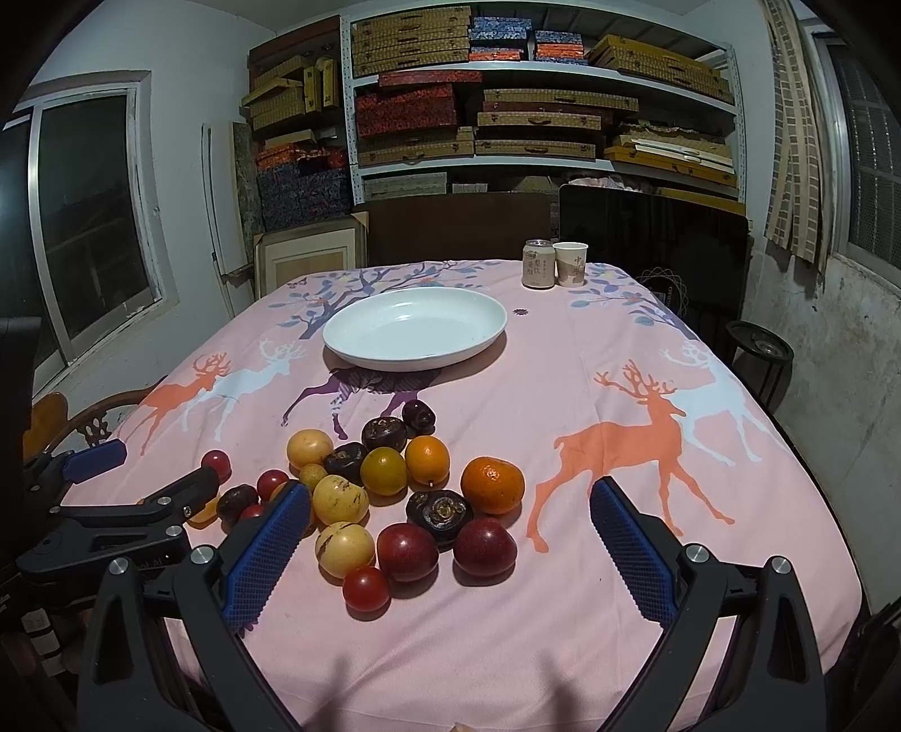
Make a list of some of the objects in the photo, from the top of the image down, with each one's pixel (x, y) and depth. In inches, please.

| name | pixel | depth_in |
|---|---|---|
| wicker box | [517, 119] | 44.4 |
| wicker box | [518, 147] | 47.9 |
| wicker box | [412, 154] | 50.5 |
| metal can | [539, 255] | 24.2 |
| paper cup | [570, 257] | 24.2 |
| white oval plate | [411, 329] | 20.1 |
| red cherry tomato | [267, 483] | 9.6 |
| pale yellow fruit | [335, 499] | 8.8 |
| pale yellow fruit | [342, 548] | 7.6 |
| red cherry tomato | [365, 589] | 6.8 |

